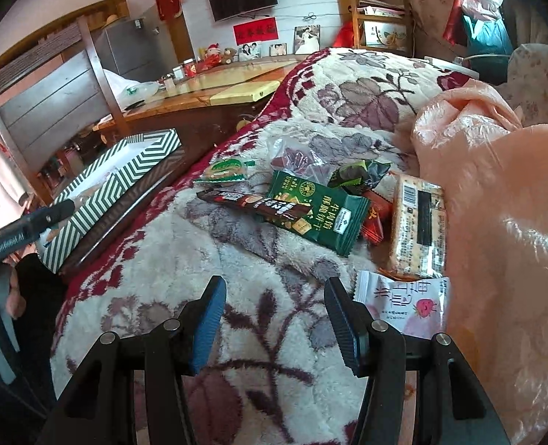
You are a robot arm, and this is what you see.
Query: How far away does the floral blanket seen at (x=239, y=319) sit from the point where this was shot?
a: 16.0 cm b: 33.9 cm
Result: a
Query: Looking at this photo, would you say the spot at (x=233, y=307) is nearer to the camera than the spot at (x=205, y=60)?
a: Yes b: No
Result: a
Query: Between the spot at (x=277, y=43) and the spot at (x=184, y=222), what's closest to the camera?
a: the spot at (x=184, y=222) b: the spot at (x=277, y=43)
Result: a
